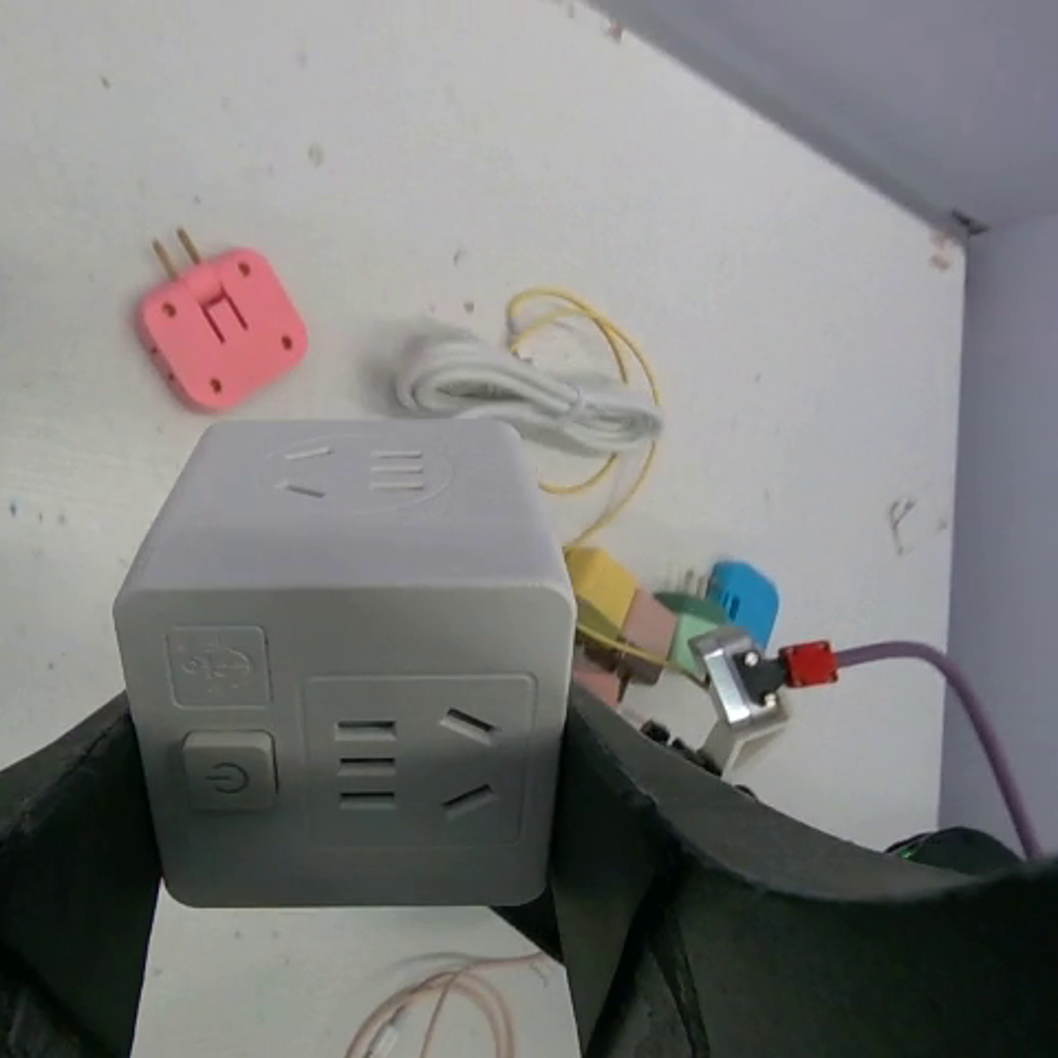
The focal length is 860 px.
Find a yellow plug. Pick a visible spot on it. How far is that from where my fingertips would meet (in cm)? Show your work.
Where the fingertips would meet: pixel (363, 678), depth ~ 14.8 cm
Yellow plug: pixel (605, 585), depth ~ 47.2 cm
Forward = object depth - fingertip depth = 47.2 - 14.8 = 32.4 cm
Right of the fingertips ~ 11.5 cm
Down from the fingertips ~ 0.2 cm
Distance = sqrt(forward**2 + right**2 + down**2) = sqrt(32.4**2 + 11.5**2 + 0.2**2) = 34.4 cm
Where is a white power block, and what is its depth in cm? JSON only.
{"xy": [344, 607], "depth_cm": 10.4}
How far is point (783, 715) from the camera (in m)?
0.366
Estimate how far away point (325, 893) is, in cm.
12.3
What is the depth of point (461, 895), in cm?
12.5
